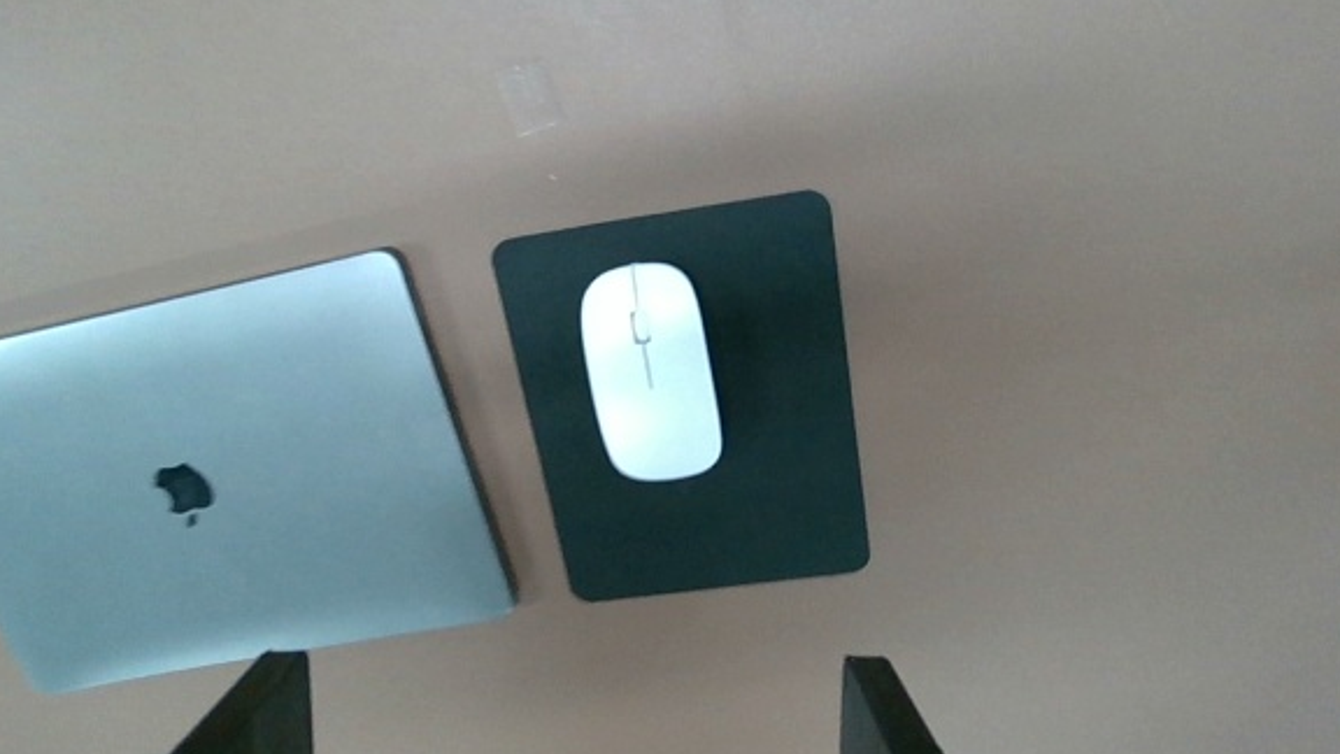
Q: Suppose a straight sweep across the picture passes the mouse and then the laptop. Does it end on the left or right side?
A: Left.
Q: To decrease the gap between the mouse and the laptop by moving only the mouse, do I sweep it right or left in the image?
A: Left.
